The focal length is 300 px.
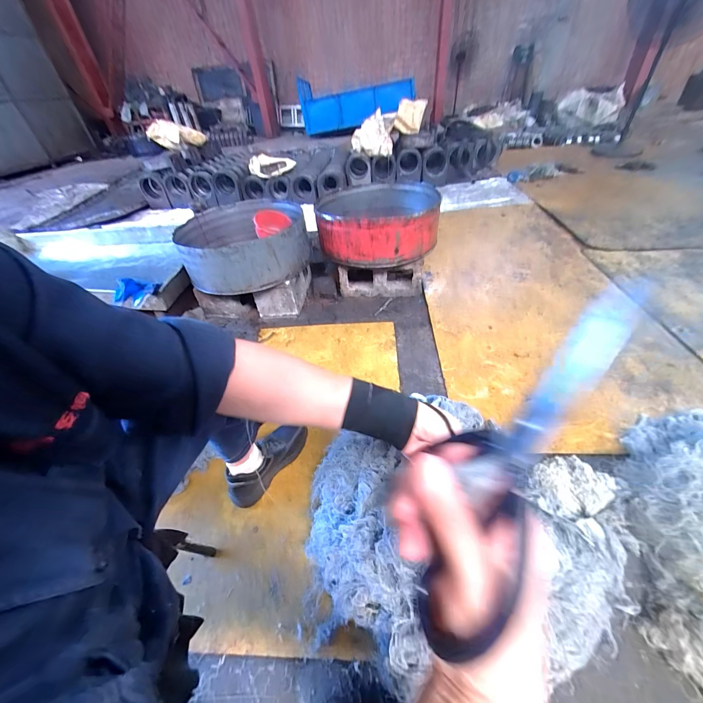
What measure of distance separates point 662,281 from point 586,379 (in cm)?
77.0

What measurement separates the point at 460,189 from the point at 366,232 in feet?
5.544

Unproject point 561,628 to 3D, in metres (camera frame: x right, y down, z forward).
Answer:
(0.339, 0.446, 0.492)

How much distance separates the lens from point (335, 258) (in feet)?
4.374

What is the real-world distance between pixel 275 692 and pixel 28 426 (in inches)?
25.97

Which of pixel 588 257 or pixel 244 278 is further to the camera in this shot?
pixel 588 257

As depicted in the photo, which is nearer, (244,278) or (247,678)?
(247,678)

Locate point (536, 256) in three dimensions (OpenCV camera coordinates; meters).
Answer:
(0.943, -0.481, 1.551)

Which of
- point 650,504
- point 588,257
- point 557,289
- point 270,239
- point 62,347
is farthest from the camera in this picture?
point 588,257

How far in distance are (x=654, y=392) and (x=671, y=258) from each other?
935 mm

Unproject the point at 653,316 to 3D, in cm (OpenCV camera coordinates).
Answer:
(114.5, -13.1, 115.5)

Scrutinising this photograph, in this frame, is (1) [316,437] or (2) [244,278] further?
(2) [244,278]

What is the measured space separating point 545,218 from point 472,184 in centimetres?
74.9

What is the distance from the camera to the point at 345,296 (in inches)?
57.60

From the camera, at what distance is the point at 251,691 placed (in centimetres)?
54.7

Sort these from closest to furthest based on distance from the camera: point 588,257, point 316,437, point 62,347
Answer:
point 62,347 → point 316,437 → point 588,257

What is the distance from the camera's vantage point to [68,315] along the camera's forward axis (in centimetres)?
21.7

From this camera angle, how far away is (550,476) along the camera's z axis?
28.83 inches

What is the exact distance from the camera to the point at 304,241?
1.348 metres

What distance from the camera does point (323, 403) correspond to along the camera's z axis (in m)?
0.340

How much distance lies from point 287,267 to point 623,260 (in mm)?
1583

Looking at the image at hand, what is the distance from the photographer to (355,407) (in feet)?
1.149

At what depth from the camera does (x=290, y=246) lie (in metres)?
1.280
